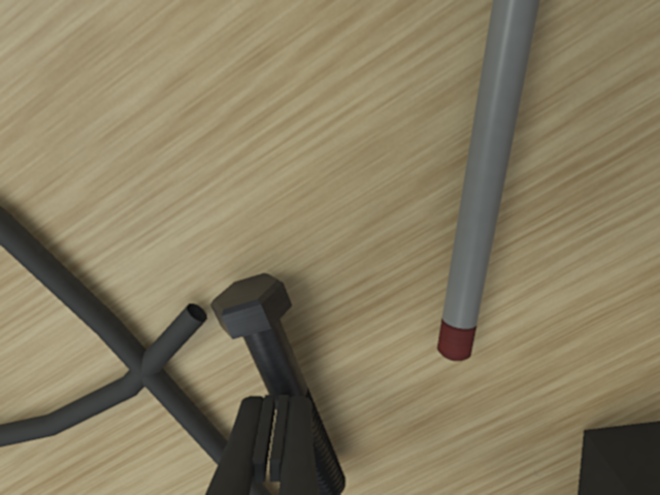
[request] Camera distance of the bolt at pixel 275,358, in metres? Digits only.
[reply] 0.106
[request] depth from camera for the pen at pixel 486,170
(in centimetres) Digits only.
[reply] 9.5
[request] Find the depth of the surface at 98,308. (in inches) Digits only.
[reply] 4.3
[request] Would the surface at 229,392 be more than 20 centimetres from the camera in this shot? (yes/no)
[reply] no
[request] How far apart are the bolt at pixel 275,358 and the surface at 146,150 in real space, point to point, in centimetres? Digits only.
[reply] 5.5
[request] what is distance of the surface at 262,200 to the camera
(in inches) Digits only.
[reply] 4.1
